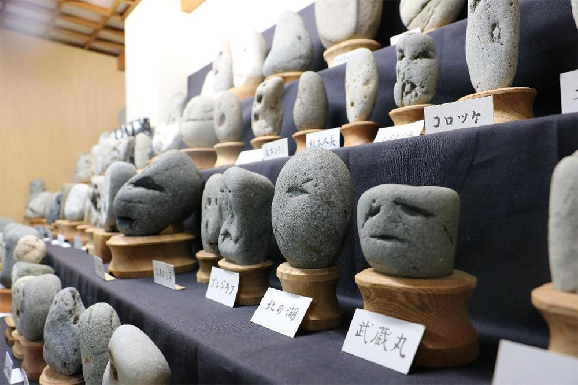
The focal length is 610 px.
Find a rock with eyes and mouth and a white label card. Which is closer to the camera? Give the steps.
Rock with eyes and mouth: pixel (312, 208), depth ~ 82.1 cm
White label card: pixel (383, 340), depth ~ 71.5 cm
Comparison: 71.5 < 82.1
Answer: white label card
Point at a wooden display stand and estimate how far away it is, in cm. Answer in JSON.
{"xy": [427, 312], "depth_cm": 69.7}
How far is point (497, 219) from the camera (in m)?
0.790
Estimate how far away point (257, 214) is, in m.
0.977
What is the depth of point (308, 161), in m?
0.839
